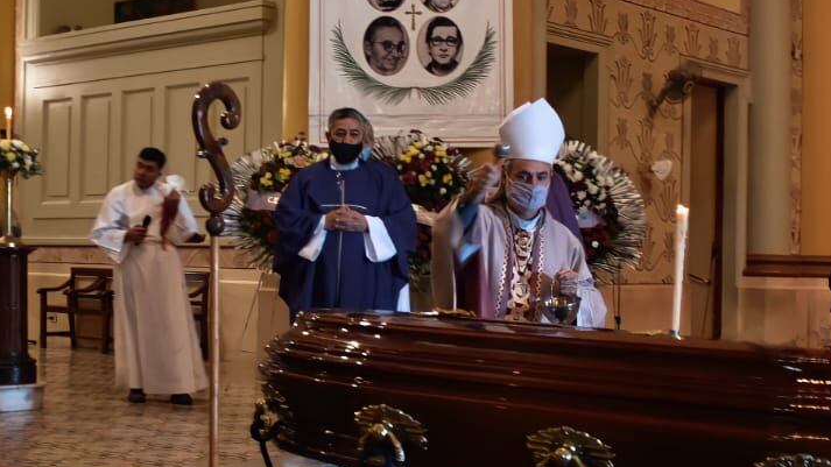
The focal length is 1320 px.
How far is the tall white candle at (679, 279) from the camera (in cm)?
292.2
